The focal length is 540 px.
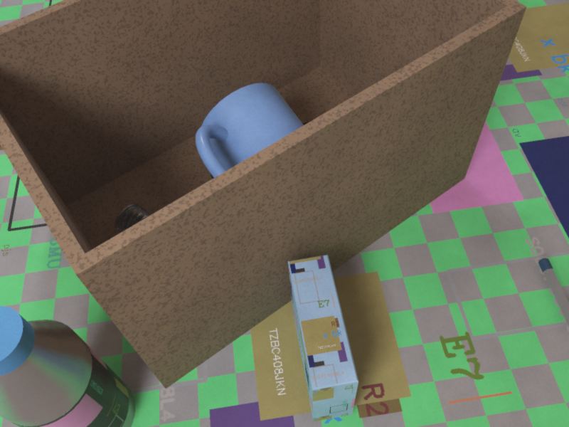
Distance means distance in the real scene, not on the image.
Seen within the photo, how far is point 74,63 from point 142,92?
65 mm

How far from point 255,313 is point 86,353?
0.415ft

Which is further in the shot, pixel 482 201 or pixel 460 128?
pixel 482 201

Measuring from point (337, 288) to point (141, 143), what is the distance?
215 millimetres

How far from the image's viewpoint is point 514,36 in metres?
0.35

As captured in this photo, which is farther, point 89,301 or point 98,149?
point 98,149

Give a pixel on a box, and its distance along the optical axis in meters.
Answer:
(322, 339), 0.317 meters

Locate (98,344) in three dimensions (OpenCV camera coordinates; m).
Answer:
(-0.138, 0.098, 0.400)

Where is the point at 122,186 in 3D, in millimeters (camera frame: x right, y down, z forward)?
(-145, -24, 481)

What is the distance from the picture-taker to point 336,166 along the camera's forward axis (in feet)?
1.04

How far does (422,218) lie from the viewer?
44.8 centimetres

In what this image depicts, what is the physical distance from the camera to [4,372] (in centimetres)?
25.3

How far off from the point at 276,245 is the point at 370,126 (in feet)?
0.31

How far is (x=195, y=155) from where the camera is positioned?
497 millimetres

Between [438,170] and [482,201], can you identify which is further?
[482,201]

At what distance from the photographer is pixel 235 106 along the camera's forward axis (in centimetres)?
39.7

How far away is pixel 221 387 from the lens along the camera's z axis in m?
0.38

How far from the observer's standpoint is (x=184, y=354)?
360mm
